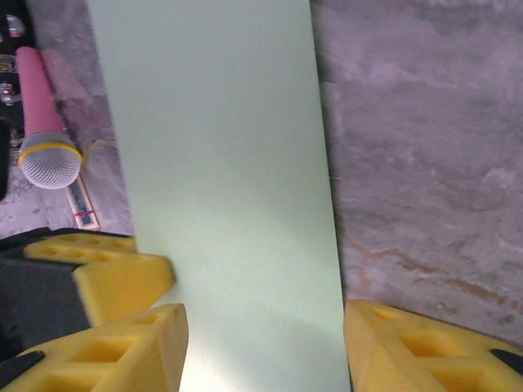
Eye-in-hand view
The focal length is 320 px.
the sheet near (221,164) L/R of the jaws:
left
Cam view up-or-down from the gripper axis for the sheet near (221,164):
up
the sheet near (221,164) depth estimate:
0.12 m
